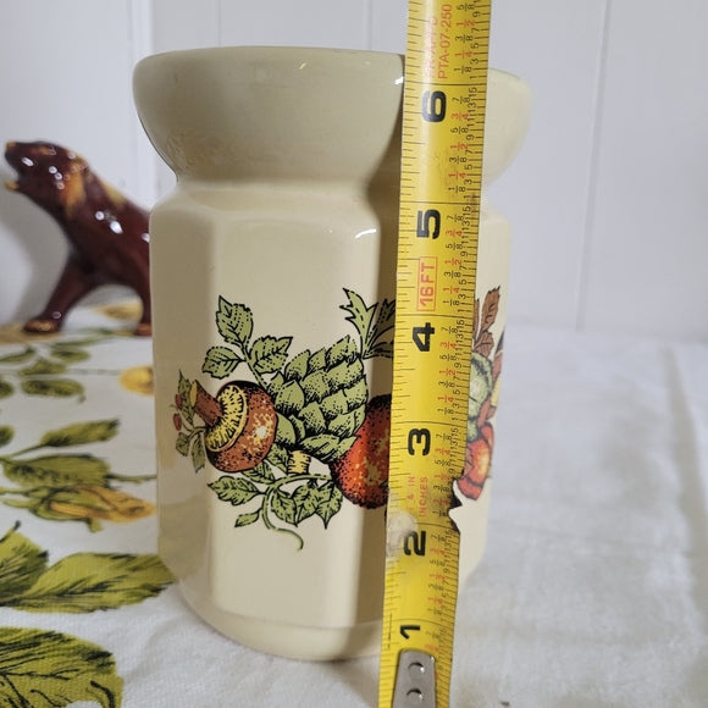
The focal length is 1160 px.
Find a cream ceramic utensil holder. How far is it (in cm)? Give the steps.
Position in the image: (291, 336)
Endpoints: (291, 48), (291, 653)
Apparent size = 653 - 48 = 605 px
Actual size ≈ 16.0 cm
Distance = focal length × actual size / apparent size = 1160 × 16.0 / 605 = 30.7 cm
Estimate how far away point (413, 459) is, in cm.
30.4
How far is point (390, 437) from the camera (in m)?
0.31
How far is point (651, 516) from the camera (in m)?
0.41
